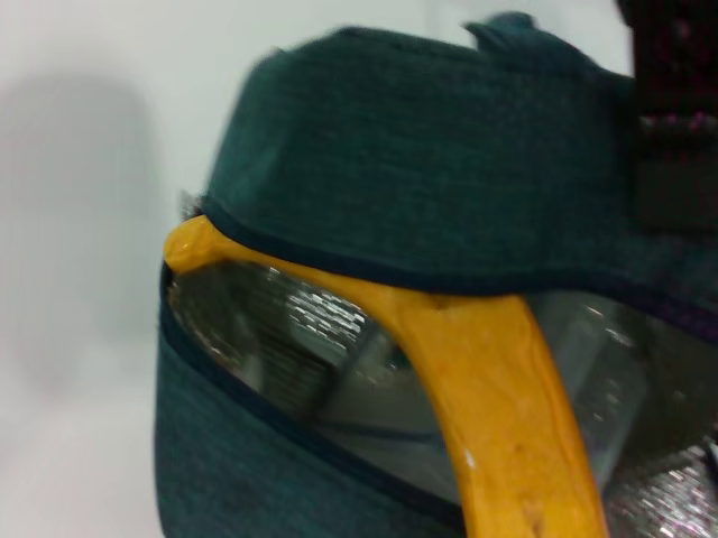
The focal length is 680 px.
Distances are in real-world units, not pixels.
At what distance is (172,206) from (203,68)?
8.1cm

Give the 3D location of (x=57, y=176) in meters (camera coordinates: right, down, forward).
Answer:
(-0.157, -0.048, 0.348)

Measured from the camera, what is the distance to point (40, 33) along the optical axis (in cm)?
36.3

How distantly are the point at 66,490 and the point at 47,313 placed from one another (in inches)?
3.39

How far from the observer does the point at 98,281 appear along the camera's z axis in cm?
34.2

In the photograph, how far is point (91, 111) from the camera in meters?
0.358

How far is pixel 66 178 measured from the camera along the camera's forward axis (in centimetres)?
34.9

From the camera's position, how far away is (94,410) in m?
0.335

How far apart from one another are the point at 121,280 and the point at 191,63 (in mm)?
126

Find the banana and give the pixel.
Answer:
(482, 381)

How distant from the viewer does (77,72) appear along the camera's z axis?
1.187ft

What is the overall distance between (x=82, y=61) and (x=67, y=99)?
0.91 inches

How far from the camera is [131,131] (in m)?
0.360

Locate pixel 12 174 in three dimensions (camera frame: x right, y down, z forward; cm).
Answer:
(-17.8, -4.9, 34.5)

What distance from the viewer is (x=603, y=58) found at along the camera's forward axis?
42.5 cm
